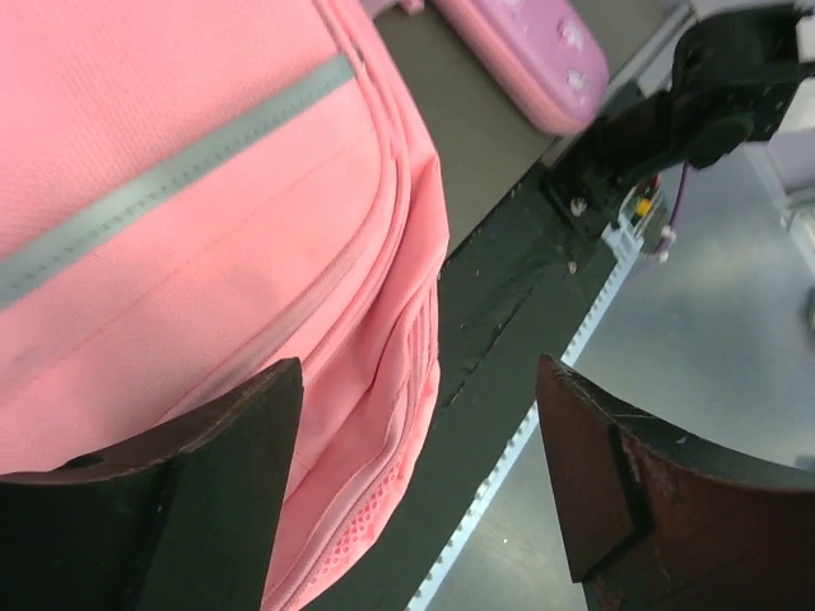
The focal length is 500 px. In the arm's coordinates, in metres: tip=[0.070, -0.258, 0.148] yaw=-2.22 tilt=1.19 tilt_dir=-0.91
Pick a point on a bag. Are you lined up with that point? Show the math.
Bag: at (222, 203)
Where the gripper would land if it went straight down: (334, 384)
Gap right in the image ≈ -0.055 m
Gap up in the image ≈ 0.050 m
Image right, in the arm's axes = (cos(yaw), sin(yaw)) = (cos(-2.22), sin(-2.22)) = (-0.605, -0.797)
Image up, in the arm's axes = (-sin(yaw), cos(yaw)) = (0.797, -0.605)
Move = gap right × image right + gap up × image up = -0.055 × (-0.605, -0.797) + 0.050 × (0.797, -0.605) = (0.073, 0.014) m
New position = tip + move = (0.070, -0.258) + (0.073, 0.014) = (0.143, -0.244) m
Distance to move = √(0.073² + 0.014²) = 0.074 m
Lined up (within 0.02 m)? 0.074 ≥ 0.02, so no
